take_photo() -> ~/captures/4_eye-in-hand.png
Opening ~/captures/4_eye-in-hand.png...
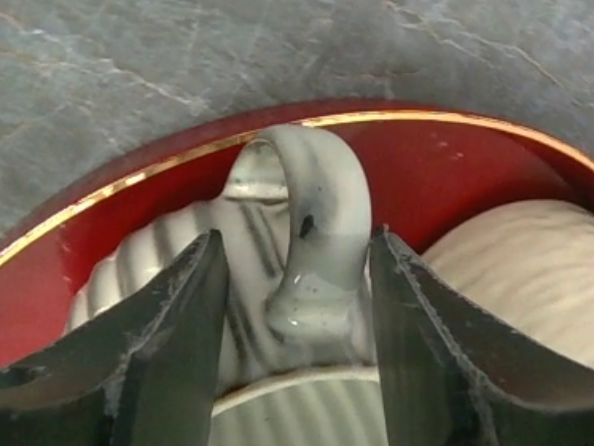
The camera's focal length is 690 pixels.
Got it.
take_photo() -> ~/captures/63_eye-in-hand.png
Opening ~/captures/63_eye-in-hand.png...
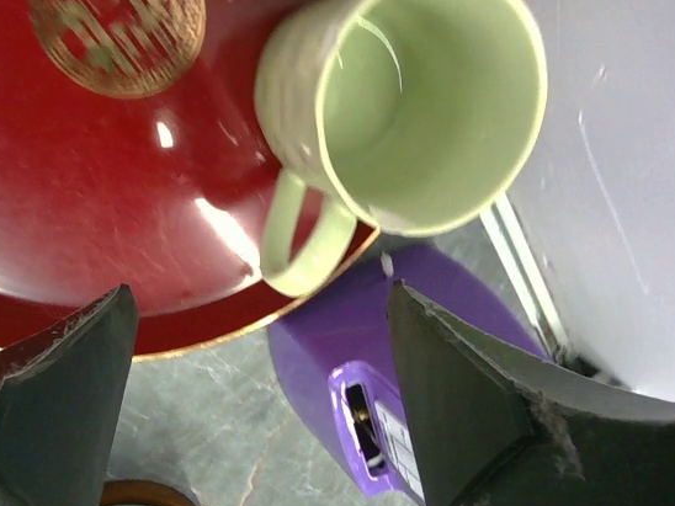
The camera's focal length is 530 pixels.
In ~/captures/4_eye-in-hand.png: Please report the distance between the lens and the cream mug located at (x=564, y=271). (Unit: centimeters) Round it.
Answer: 21 cm.
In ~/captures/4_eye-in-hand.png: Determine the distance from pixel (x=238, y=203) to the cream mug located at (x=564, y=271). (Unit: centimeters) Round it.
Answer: 11 cm.
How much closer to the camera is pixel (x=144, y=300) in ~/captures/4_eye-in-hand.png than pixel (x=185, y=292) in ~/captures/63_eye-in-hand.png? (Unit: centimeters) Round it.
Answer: 15 cm.
